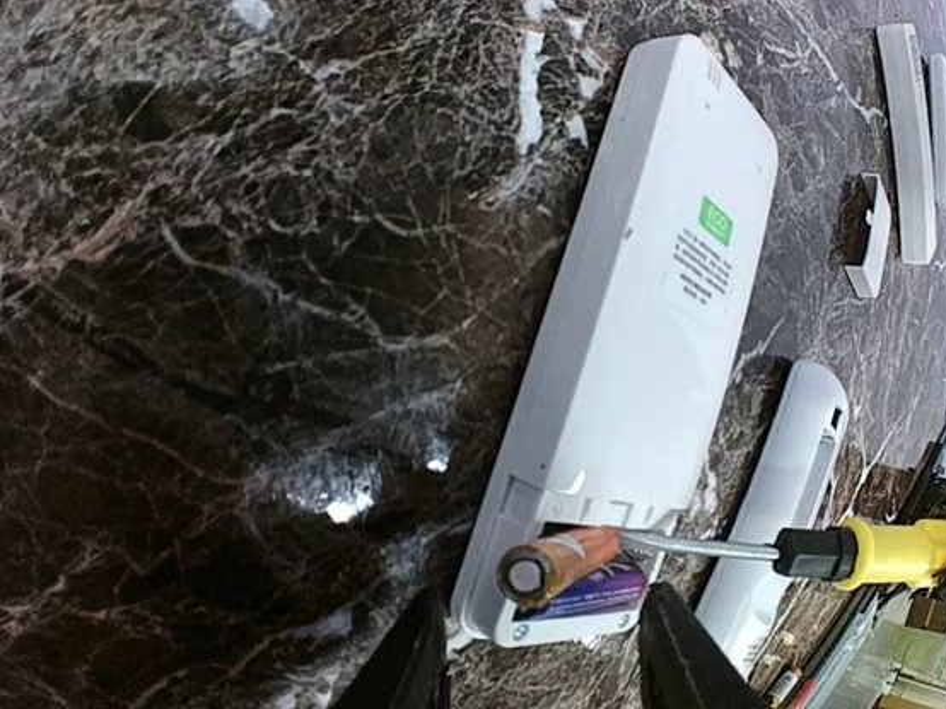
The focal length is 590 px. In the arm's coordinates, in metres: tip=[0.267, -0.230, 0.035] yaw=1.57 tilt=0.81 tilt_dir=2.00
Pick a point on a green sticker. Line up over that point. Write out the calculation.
Green sticker: at (714, 221)
Where the gripper would land: (496, 582)
Gap right in the picture ≈ 0.059 m
Gap up in the picture ≈ 0.066 m
Picture right, in the arm's axes = (cos(yaw), sin(yaw)) = (cos(1.57), sin(1.57)) = (0.001, 1.000)
Picture up, in the arm's axes = (-sin(yaw), cos(yaw)) = (-1.000, 0.001)
Move = gap right × picture right + gap up × picture up = 0.059 × (0.001, 1.000) + 0.066 × (-1.000, 0.001) = (-0.066, 0.059) m
Goal = tip + move = (0.267, -0.230) + (-0.066, 0.059) = (0.201, -0.171) m
Distance to move = √((-0.066)² + 0.059²) = 0.089 m
Lined up before moving (within 0.02 m)? 0.089 ≥ 0.02, so no
